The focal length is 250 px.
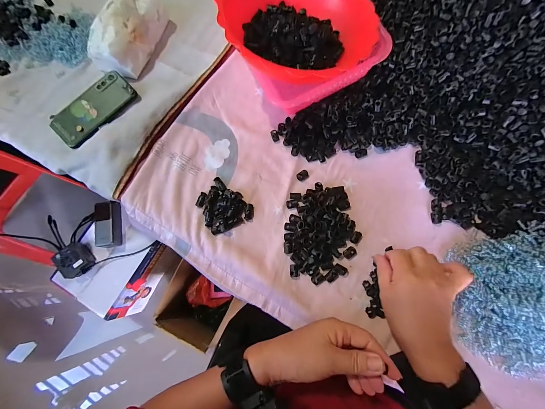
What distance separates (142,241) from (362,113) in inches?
27.15

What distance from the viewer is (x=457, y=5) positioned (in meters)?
0.430

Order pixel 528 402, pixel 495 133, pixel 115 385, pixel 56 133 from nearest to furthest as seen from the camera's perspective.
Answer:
pixel 528 402
pixel 495 133
pixel 56 133
pixel 115 385

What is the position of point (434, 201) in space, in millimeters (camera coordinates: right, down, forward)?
(270, -4, 424)

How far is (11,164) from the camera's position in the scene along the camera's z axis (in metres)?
0.621

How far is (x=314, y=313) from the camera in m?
0.383

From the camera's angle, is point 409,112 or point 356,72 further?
point 409,112

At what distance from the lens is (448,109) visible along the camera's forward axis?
1.491 ft

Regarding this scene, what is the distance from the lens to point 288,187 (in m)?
0.441

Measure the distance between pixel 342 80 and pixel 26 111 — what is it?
599mm

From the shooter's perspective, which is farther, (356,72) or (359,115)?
(359,115)

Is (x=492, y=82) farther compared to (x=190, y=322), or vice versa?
(x=190, y=322)

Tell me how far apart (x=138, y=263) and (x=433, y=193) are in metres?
0.754

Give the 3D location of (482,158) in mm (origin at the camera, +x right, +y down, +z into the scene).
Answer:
(352, -77, 426)

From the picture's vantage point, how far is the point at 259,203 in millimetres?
441

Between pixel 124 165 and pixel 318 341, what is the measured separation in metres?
0.421

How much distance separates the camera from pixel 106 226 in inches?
28.48

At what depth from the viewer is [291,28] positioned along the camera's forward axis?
420 millimetres

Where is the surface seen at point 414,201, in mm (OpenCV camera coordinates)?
(241, -5, 429)

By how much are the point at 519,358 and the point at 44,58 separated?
3.209ft

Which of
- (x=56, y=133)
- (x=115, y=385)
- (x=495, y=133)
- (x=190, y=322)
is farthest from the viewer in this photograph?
(x=115, y=385)

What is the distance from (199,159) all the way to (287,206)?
18.3 cm

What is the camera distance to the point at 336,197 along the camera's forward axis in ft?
1.409
